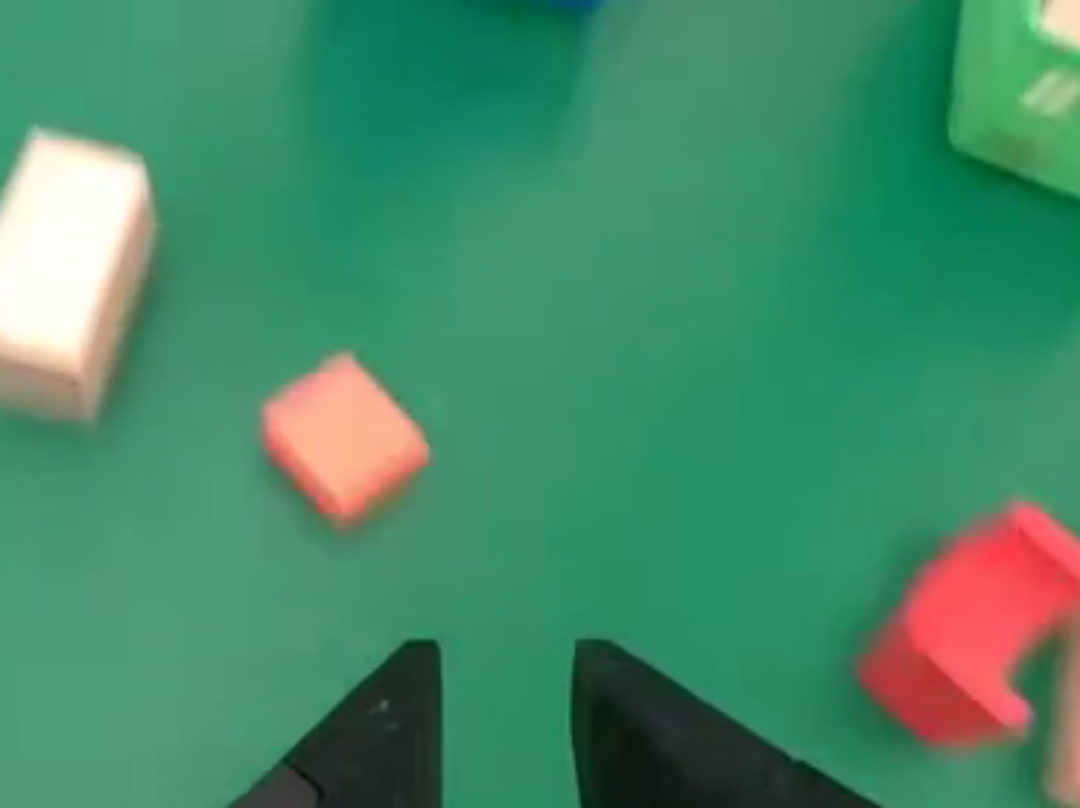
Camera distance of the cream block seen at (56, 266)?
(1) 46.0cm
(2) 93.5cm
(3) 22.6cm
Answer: 3
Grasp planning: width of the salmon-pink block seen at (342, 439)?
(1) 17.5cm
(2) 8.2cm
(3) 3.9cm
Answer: 3
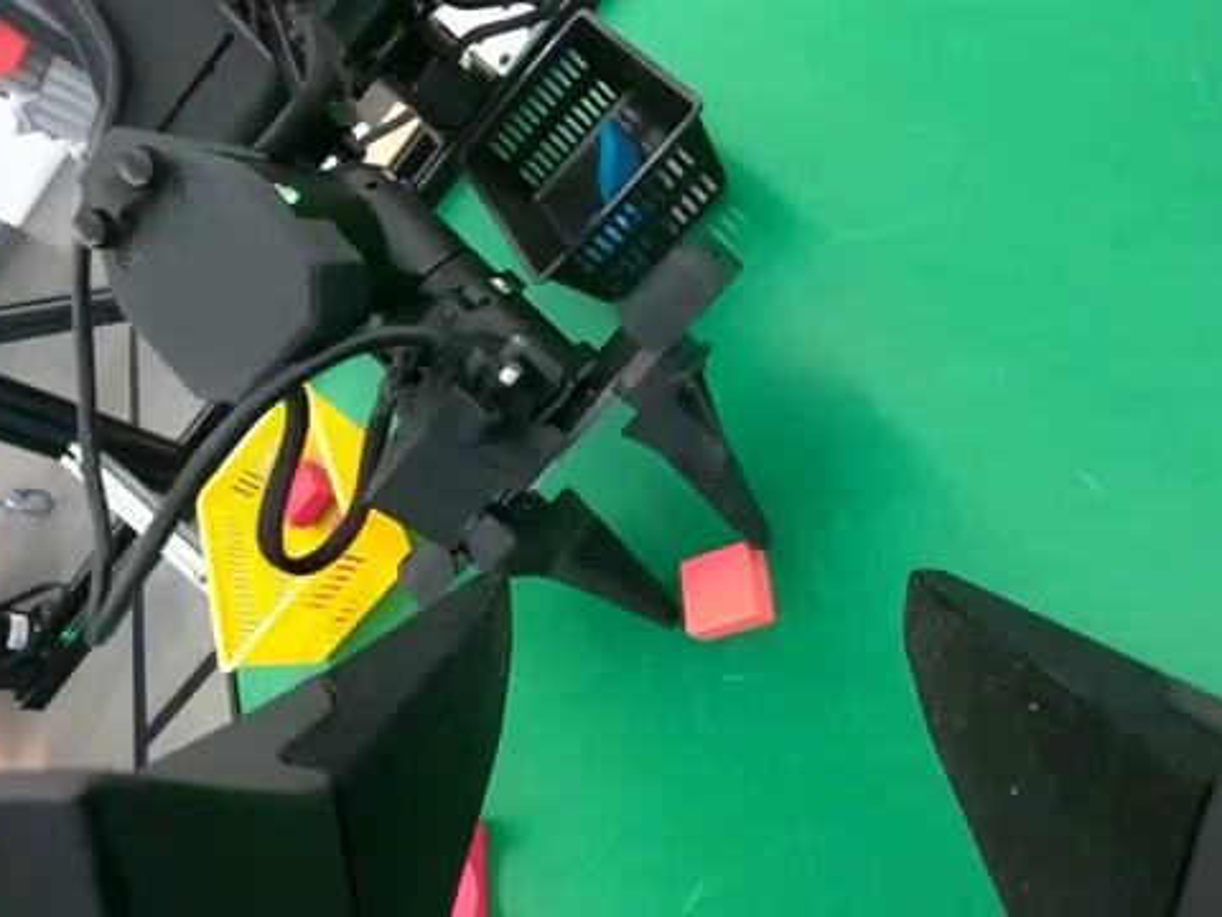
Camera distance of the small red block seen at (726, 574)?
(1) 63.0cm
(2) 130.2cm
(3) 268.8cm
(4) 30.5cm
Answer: 4
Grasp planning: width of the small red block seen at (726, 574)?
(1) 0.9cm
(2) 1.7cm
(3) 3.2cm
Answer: 3
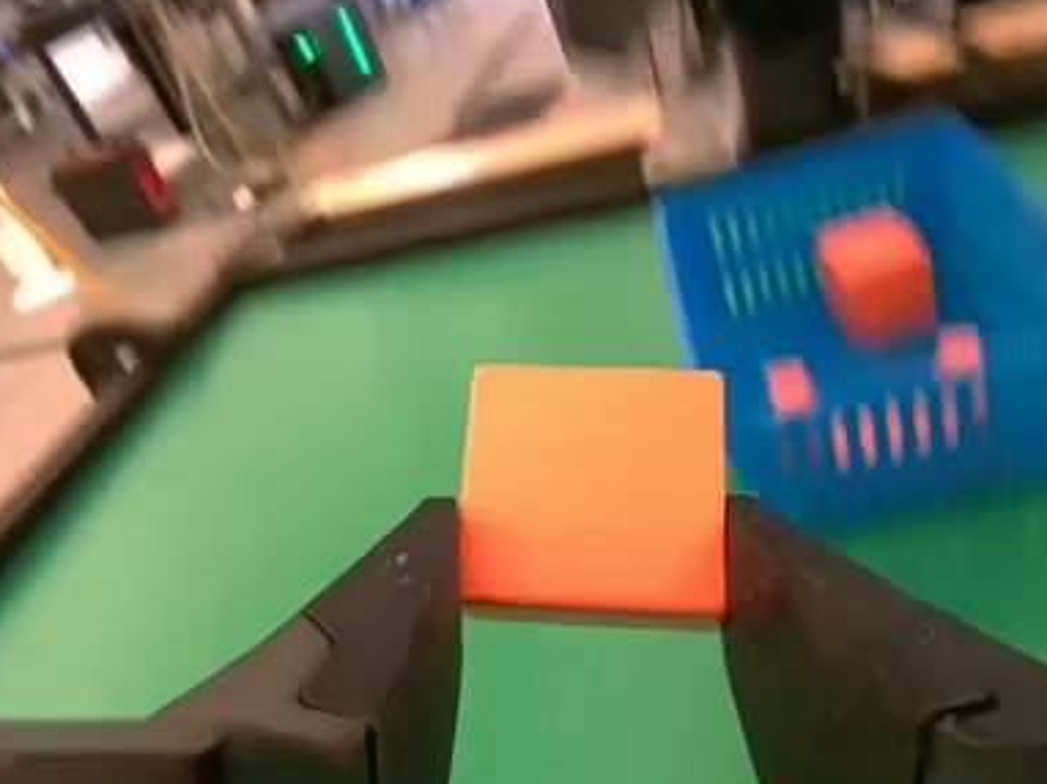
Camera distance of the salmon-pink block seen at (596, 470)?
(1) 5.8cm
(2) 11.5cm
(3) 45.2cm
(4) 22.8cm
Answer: 2
